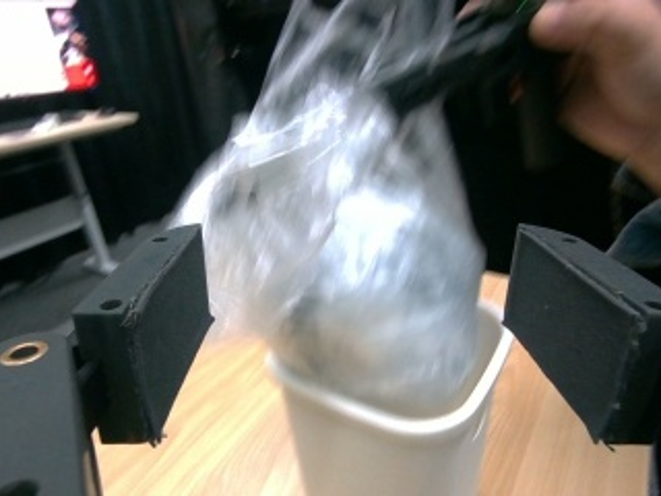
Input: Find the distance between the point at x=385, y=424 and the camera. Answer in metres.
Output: 0.211 metres
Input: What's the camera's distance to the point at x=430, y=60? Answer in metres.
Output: 0.246 metres
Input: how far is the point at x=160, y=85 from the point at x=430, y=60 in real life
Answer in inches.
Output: 101.5 inches
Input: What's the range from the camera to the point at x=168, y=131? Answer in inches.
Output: 102.3 inches
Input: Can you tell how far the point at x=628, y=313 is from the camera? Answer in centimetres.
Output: 7.1 centimetres
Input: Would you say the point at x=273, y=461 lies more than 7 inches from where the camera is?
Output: yes
